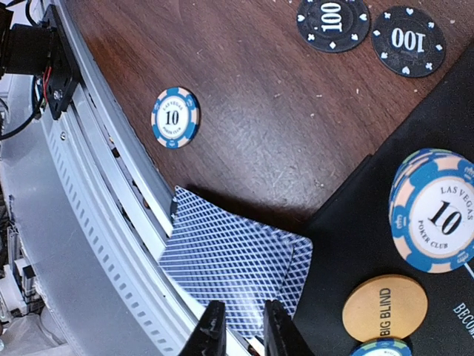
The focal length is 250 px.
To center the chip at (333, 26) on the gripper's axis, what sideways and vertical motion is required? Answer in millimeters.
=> 45 mm right and 114 mm up
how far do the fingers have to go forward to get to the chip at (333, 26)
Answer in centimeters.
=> 6.3 cm
